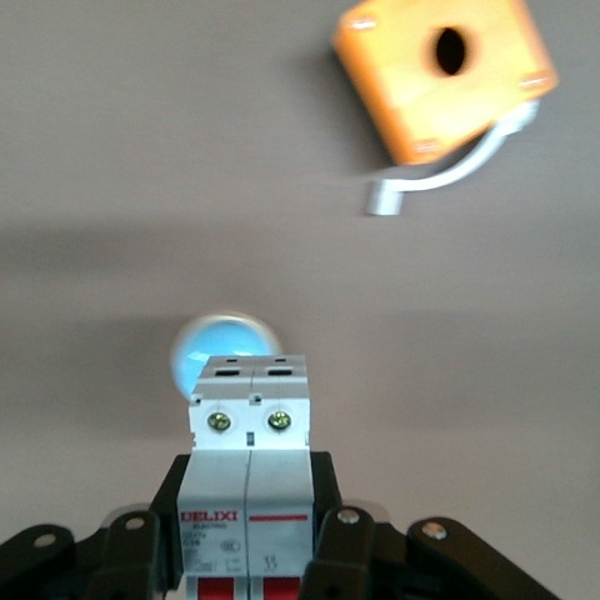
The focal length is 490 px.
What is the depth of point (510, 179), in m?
0.299
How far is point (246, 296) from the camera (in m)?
0.310
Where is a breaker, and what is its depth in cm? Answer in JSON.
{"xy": [246, 496], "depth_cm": 12.6}
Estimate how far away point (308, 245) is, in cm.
30.4
